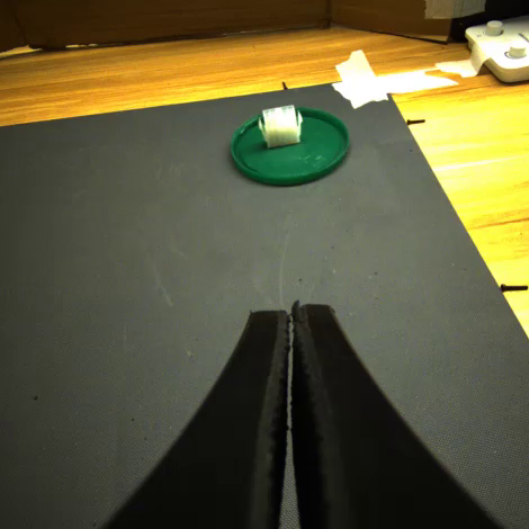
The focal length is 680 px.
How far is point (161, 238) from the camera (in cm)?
38.7
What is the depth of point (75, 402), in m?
0.314
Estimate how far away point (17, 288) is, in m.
0.366
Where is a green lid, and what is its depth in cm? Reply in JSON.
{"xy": [308, 160], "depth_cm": 43.4}
